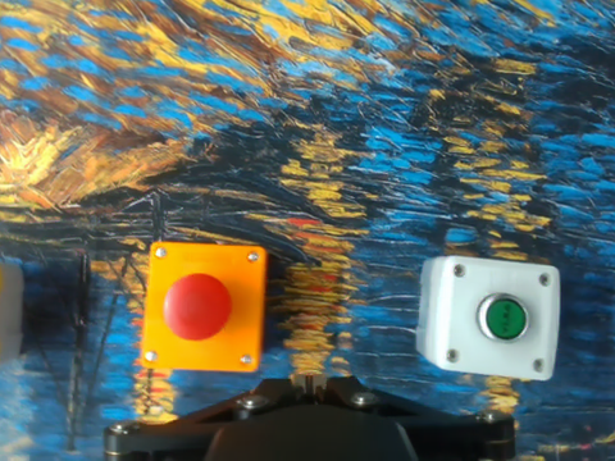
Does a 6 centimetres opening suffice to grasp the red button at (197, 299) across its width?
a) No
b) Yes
b
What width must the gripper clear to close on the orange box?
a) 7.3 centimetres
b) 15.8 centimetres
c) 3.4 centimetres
a
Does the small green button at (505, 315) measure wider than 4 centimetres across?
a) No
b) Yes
a
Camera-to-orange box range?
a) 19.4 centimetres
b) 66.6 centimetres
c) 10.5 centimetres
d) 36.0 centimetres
d
